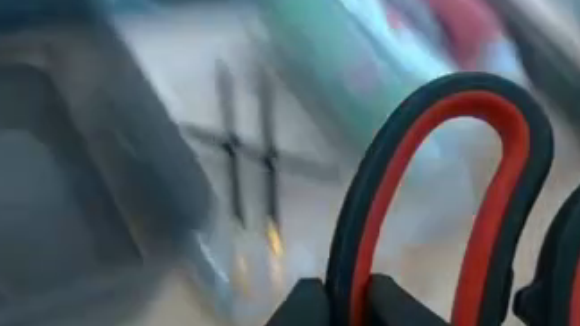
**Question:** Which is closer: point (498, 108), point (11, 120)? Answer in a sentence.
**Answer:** Comparing point (498, 108) and point (11, 120), the smaller distance from the camera belongs to point (498, 108).

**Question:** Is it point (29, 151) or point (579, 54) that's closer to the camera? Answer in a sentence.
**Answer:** Point (29, 151) and point (579, 54) differ in depth, and the closer of them is point (29, 151).

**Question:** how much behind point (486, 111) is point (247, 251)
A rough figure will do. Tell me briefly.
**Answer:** The extra depth of point (247, 251) over point (486, 111) is 21 cm.

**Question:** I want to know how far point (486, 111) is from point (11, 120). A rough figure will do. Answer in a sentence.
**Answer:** The vector from point (486, 111) to point (11, 120) has a length of 29 cm.

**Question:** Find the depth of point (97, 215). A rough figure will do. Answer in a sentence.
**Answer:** The distance from the camera to point (97, 215) comes out to 30 cm.

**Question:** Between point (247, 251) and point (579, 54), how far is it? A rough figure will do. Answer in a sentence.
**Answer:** The vector from point (579, 54) to point (247, 251) has a length of 46 cm.

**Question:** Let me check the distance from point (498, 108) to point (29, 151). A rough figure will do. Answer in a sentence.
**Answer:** Measured point to point, point (498, 108) and point (29, 151) are 28 cm apart.

